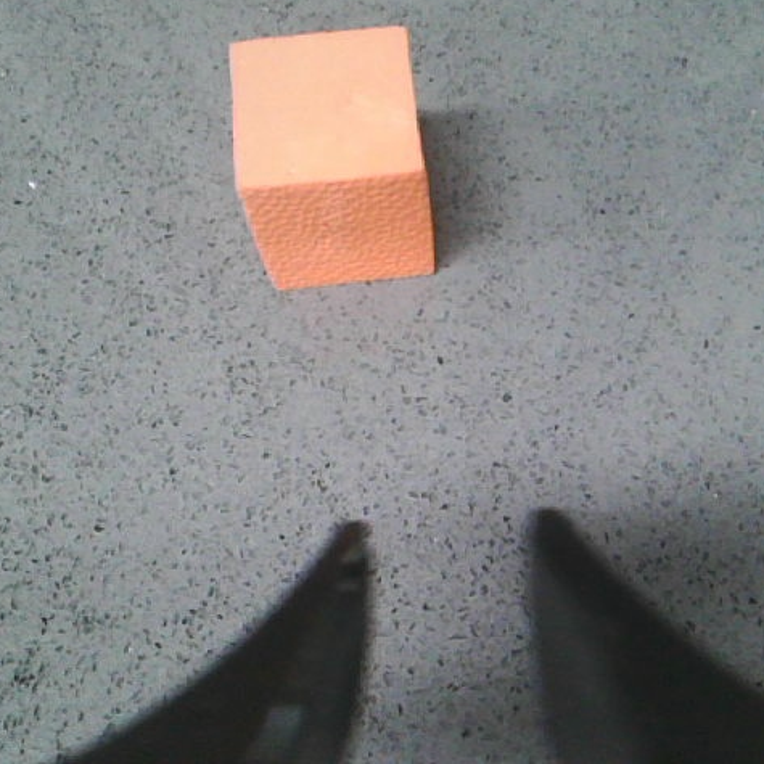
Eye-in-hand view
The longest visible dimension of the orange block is 0.084m.
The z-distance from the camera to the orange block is 0.244m.
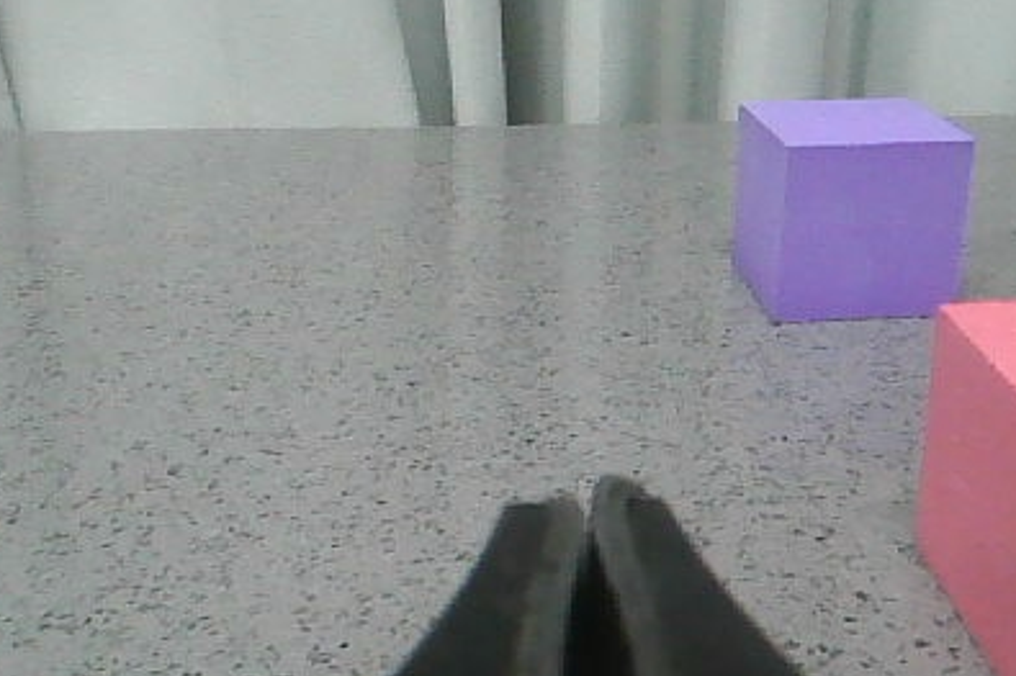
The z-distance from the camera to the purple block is 0.396m.
